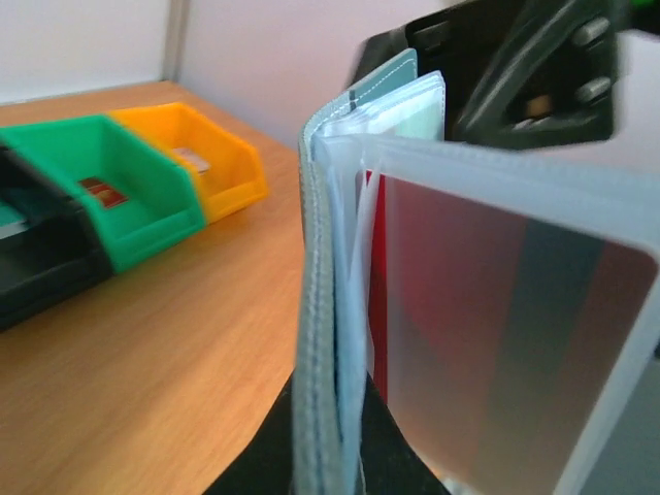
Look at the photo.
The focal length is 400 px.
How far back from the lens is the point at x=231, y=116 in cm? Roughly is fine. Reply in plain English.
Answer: In this image, the depth of the point at x=231, y=116 is roughly 78 cm.
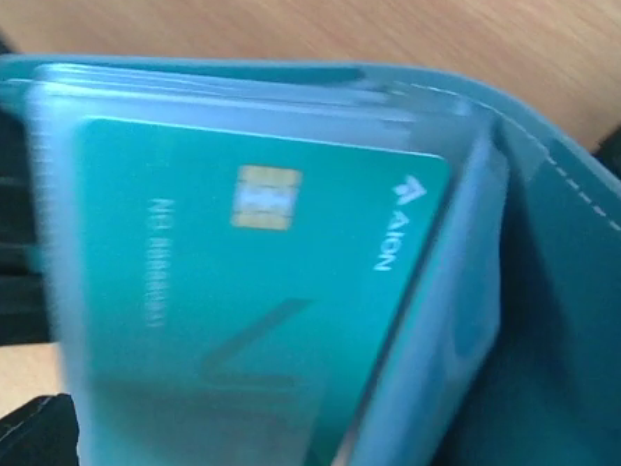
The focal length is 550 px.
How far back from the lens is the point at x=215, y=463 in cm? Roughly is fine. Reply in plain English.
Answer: In this image, the depth of the point at x=215, y=463 is roughly 12 cm.
